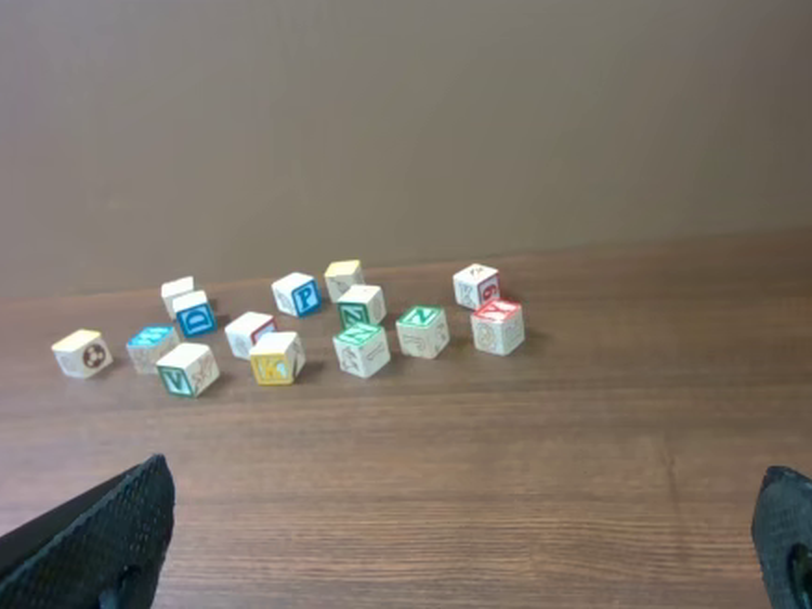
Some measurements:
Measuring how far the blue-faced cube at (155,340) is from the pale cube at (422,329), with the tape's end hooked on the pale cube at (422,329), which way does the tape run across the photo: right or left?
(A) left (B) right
(A)
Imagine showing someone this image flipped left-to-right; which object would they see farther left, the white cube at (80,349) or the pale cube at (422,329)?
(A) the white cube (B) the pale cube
(B)
